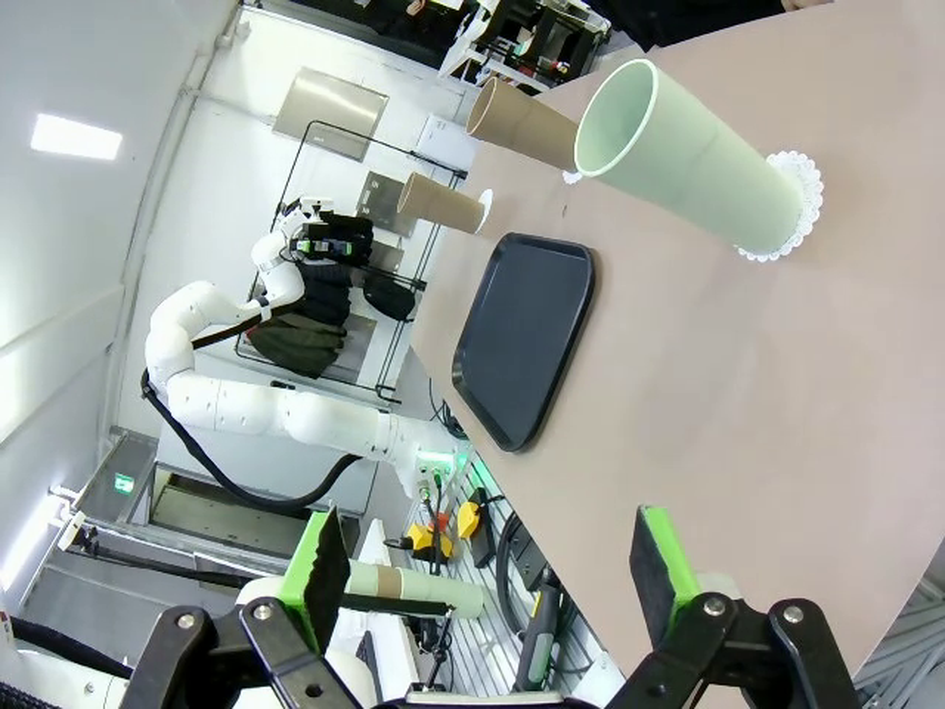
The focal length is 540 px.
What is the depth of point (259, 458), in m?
4.38
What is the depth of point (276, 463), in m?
4.42
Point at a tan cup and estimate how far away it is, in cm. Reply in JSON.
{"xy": [507, 118], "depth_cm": 61.4}
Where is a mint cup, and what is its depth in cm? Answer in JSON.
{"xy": [647, 141], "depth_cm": 27.6}
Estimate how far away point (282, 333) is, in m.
4.03
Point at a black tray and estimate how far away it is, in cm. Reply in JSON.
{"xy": [536, 288], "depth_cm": 71.2}
